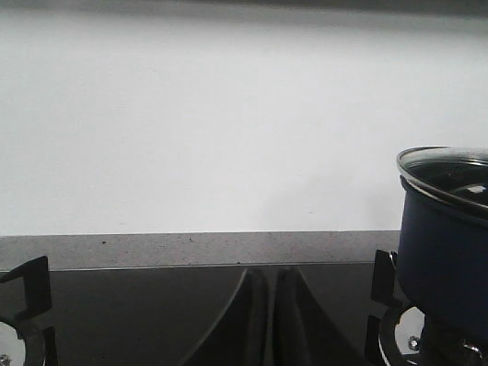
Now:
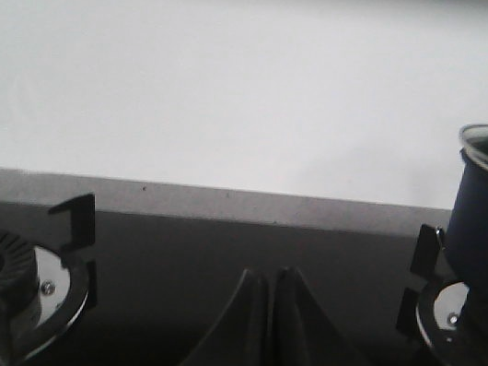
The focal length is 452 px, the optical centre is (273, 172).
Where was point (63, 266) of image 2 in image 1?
[17, 337]
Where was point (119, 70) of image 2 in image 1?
[68, 127]
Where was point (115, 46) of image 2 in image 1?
[62, 104]
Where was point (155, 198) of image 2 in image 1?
[115, 252]
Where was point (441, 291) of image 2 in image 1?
[401, 316]
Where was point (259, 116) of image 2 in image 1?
[213, 158]
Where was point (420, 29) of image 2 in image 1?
[358, 62]
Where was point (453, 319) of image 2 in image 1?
[413, 343]
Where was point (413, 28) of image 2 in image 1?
[351, 62]
